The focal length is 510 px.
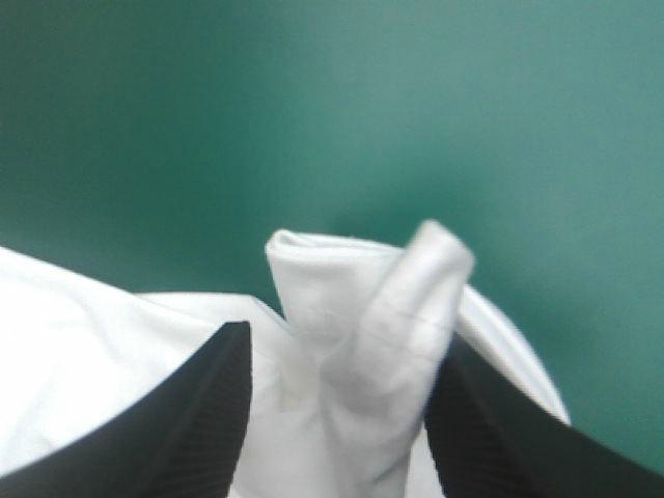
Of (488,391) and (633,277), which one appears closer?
(488,391)

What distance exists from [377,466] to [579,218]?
8.6 cm

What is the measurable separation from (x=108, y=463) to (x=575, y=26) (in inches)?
5.86

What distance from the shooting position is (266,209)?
0.530ft

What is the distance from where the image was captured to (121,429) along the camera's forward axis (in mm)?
75

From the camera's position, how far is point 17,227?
178mm

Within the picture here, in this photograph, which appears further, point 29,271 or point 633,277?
point 29,271

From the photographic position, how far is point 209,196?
165 millimetres

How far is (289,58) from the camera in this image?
0.518 feet

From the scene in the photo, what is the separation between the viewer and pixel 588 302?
145 millimetres

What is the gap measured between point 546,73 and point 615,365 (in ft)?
0.276

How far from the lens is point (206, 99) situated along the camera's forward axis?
0.164 meters

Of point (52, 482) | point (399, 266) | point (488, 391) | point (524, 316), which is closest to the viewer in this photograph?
point (52, 482)

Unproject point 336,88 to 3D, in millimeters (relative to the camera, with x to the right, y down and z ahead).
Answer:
(2, -41, 156)

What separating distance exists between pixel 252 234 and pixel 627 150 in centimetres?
11.0

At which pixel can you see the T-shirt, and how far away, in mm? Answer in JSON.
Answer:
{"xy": [353, 281], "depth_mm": 132}

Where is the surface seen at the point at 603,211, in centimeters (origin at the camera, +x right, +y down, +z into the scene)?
(7.5, -0.4, 14.3)

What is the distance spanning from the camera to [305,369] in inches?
5.84
